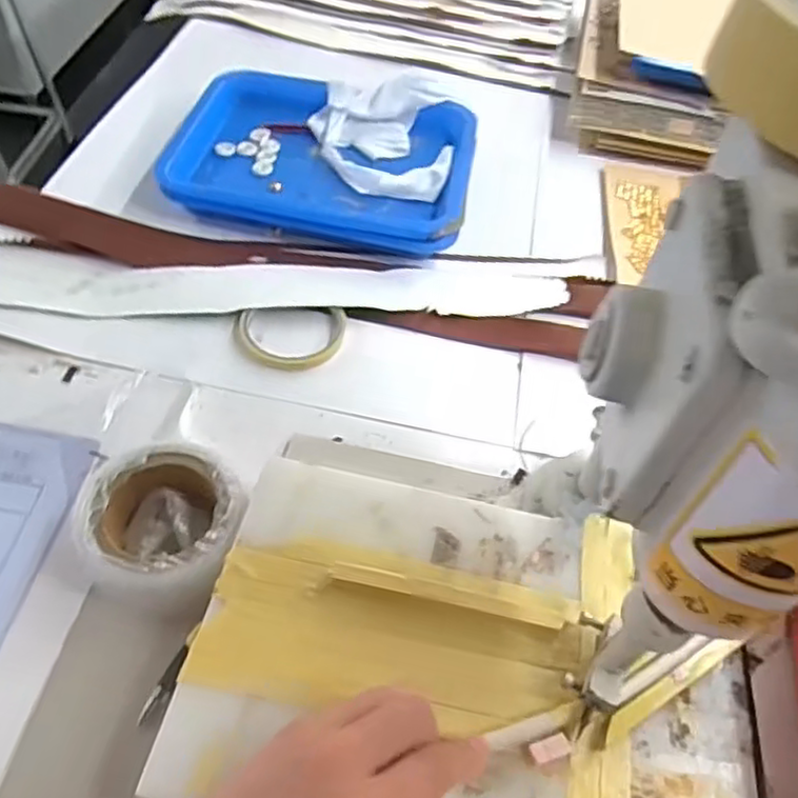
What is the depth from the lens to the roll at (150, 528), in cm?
45.9
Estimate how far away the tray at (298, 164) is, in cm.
70.6
